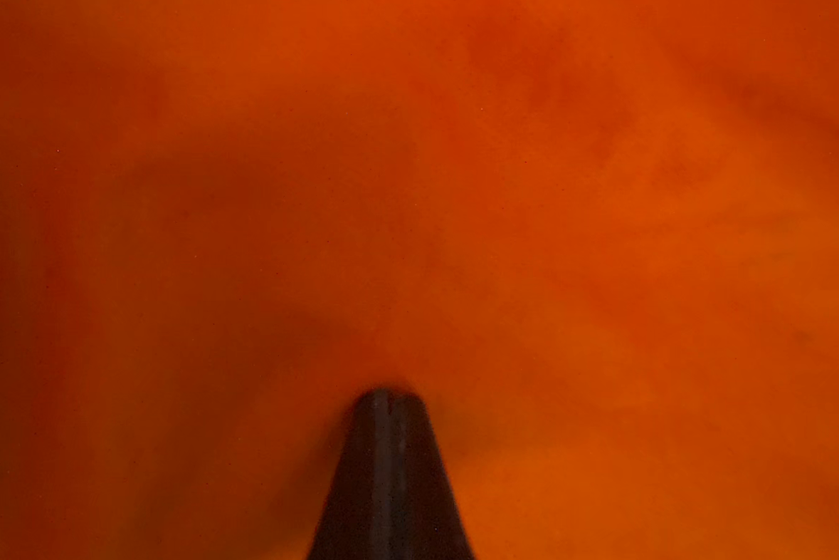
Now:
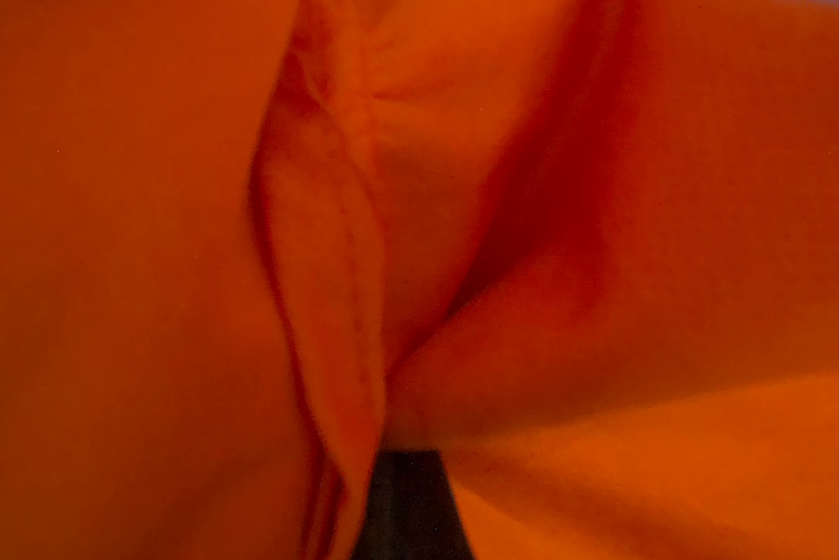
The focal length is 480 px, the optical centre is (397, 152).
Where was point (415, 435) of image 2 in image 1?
moved
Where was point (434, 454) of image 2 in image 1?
moved
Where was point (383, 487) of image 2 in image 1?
on the gripper
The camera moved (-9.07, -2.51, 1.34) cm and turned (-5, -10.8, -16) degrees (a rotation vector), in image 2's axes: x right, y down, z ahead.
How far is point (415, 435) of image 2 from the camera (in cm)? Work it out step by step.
Match in image 1: it moved, so can't triangulate
Depth by eye ~ 8.2 cm
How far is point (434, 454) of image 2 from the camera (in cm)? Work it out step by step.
Match in image 1: it moved, so can't triangulate
Depth by eye ~ 7.7 cm
